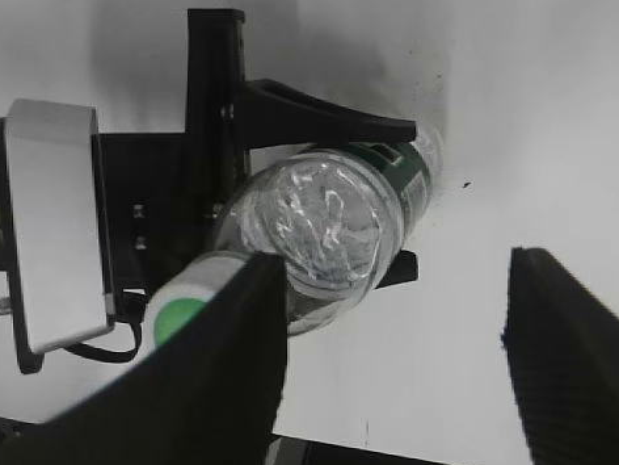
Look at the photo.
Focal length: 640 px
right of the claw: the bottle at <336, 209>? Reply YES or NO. NO
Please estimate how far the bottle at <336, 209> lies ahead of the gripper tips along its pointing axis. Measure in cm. 10.0 centimetres
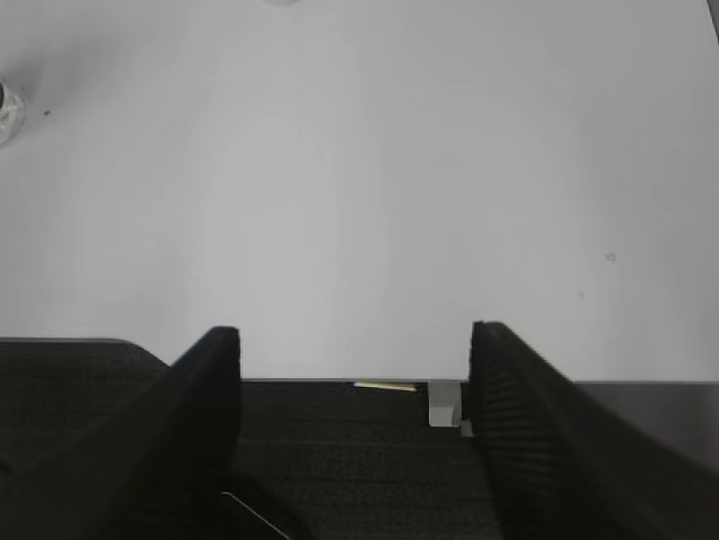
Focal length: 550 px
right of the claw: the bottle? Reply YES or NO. NO
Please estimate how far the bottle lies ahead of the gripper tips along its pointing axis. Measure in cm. 29.4 centimetres
